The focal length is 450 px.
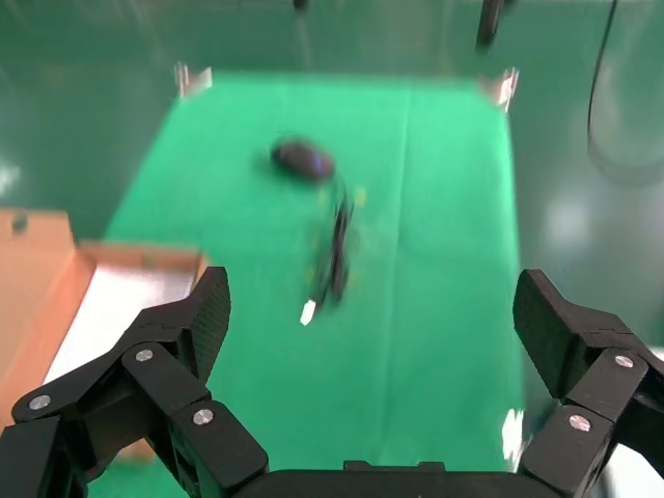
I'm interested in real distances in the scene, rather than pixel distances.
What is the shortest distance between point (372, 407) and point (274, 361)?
0.417 ft

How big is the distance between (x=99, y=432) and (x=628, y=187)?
2.395 feet

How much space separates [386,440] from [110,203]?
52.8cm

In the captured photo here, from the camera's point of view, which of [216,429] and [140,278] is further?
[140,278]

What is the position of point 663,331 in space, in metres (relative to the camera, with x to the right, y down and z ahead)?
(0.390, 0.097, 0.511)

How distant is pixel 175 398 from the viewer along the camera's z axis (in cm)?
9.2

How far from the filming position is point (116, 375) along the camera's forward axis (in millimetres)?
108

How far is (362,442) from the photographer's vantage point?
1.556ft

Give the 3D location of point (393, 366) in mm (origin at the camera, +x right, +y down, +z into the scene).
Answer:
(71, 136, 515)

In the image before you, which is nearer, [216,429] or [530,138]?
[216,429]

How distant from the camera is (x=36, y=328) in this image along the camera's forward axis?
55.6 centimetres

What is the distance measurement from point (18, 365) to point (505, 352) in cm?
57.1

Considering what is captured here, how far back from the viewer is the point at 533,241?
0.598 meters

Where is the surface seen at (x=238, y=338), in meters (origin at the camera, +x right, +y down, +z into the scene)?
(-0.114, 0.110, 0.556)

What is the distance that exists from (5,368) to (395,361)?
0.460 meters

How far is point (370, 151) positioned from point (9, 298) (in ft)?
1.770

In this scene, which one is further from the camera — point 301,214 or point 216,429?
point 301,214

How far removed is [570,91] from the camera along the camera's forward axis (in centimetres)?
76.1

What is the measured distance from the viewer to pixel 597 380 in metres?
0.095

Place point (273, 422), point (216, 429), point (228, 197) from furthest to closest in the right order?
point (228, 197) → point (273, 422) → point (216, 429)

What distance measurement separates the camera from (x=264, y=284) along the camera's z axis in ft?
1.952

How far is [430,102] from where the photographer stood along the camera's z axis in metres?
0.760

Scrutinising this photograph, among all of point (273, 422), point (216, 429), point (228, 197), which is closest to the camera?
point (216, 429)
